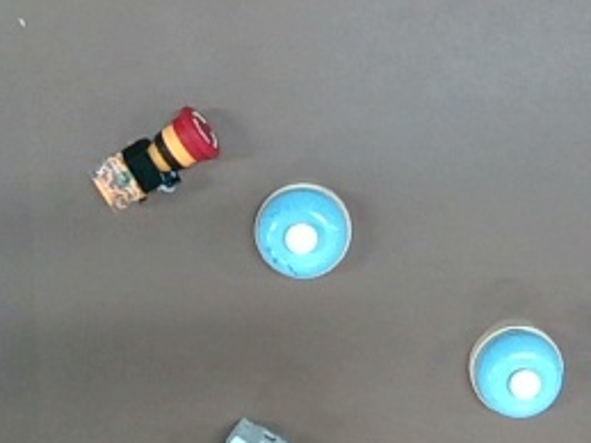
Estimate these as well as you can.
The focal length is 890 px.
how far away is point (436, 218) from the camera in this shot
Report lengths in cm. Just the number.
59.6

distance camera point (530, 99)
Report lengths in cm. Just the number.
57.9

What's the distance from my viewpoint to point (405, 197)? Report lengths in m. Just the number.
0.596

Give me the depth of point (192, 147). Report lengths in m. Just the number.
0.571

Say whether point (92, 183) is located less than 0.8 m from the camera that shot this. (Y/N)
Y

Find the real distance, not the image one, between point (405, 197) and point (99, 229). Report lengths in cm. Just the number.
20.7

